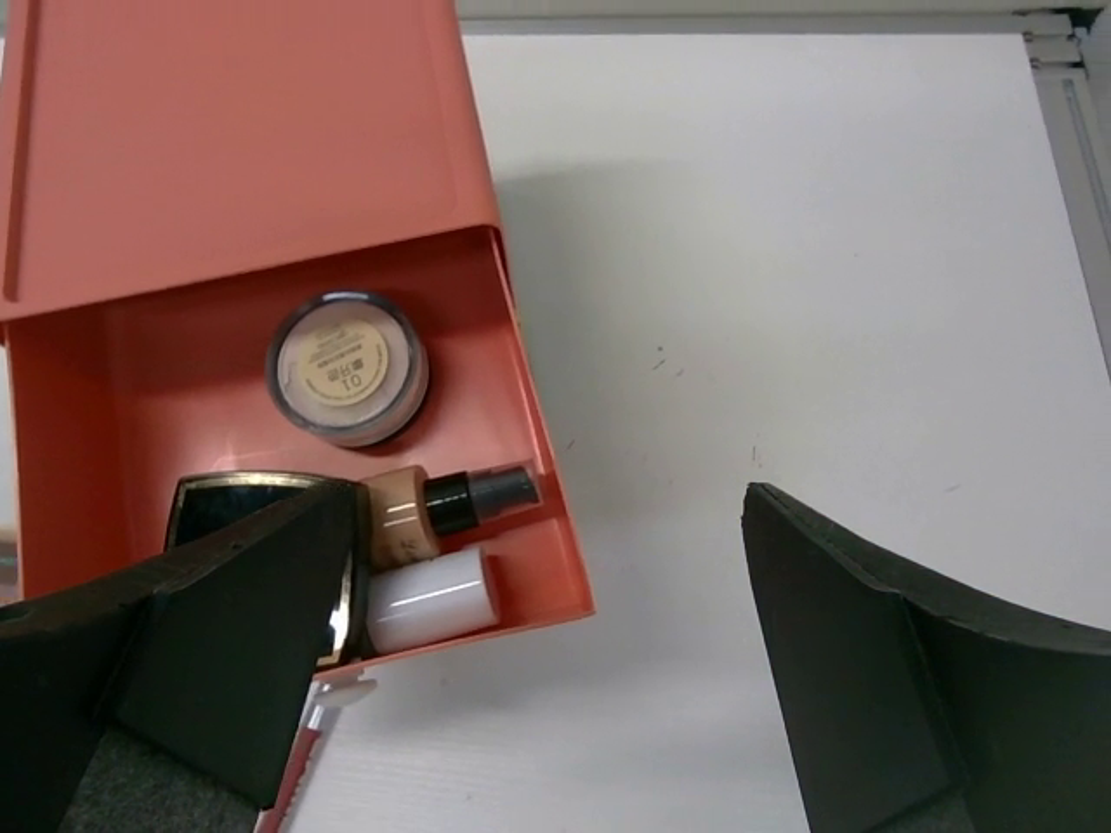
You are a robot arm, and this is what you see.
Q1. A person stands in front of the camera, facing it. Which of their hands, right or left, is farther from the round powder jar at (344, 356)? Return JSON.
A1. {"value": "left"}

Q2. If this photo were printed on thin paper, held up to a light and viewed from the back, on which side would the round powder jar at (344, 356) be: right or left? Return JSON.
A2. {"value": "right"}

